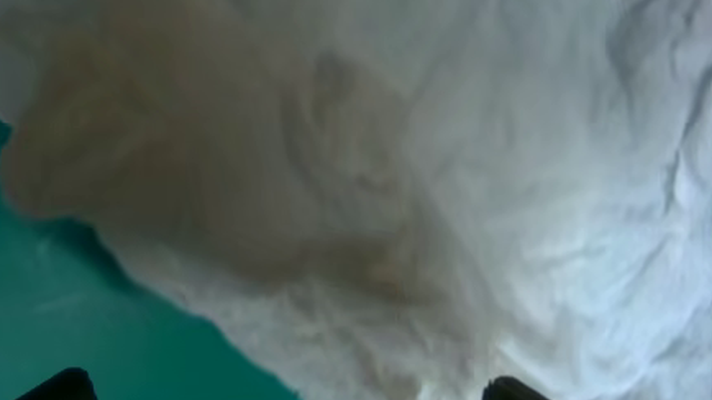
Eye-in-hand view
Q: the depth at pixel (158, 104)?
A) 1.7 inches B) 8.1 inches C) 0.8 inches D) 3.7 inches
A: D)
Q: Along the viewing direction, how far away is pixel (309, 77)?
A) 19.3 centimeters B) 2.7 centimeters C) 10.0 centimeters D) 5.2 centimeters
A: C)
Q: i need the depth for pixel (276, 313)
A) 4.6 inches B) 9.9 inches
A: A)
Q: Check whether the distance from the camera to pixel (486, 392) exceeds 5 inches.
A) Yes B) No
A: B)
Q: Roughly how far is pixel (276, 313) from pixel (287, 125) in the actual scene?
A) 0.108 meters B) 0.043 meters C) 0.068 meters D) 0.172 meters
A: B)
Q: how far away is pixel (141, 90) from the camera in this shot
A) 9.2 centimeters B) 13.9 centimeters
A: A)
